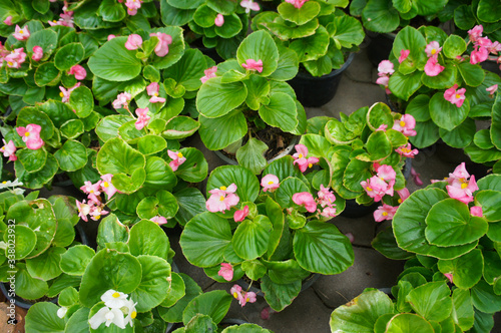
**camera to the begonia plant @ (267, 230) distance pls**
656mm

**What is the true 3D distance from the pink flower @ (222, 199) to the black plastic pot @ (318, 85)?**
369mm

**What is the distance between the camera and the pink flower cluster @ (380, 183)?**
675mm

**How far from the camera would you say the green leaf @ (325, 246) is?**
682mm

